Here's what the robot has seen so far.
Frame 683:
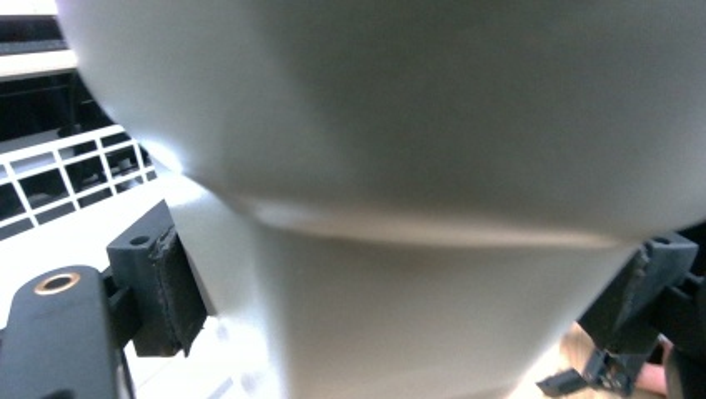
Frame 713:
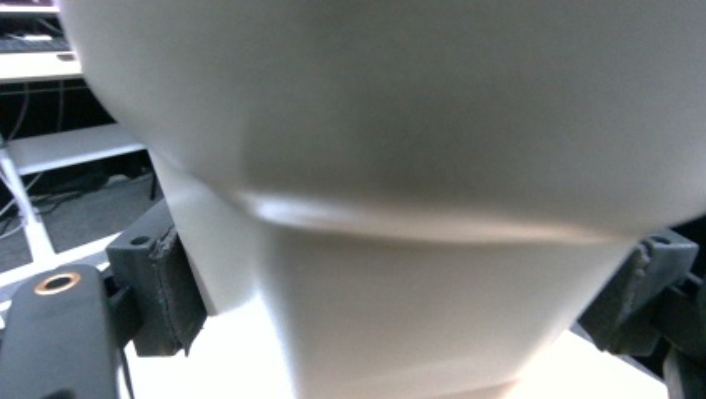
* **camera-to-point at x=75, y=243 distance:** 1.512m
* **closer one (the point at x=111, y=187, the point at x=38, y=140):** the point at x=38, y=140
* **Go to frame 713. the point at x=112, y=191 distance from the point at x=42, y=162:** 0.423m
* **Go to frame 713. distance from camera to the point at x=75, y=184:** 1.771m
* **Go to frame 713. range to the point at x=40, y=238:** 1.452m
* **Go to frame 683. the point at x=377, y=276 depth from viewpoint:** 0.060m
